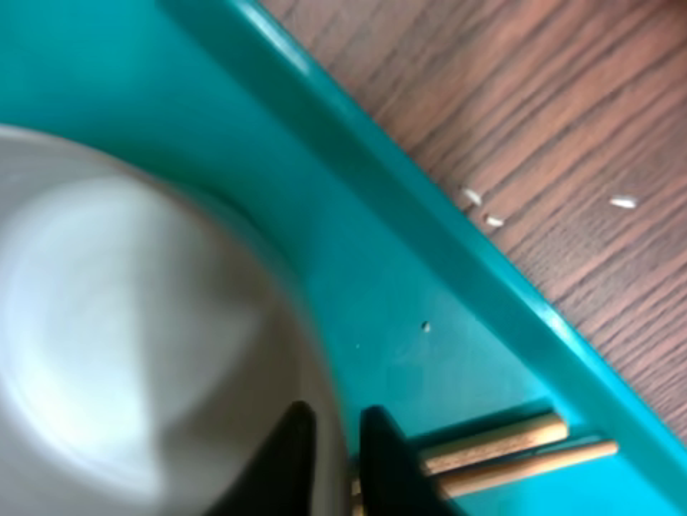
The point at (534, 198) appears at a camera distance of 12.4 cm.
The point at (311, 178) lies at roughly 12.0 cm from the camera.
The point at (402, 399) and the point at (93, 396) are 9.1 cm apart.
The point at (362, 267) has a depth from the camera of 12.7 cm.
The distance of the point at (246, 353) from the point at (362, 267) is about 4.1 cm.
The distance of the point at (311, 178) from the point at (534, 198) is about 6.0 cm.
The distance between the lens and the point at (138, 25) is 10.9 cm.
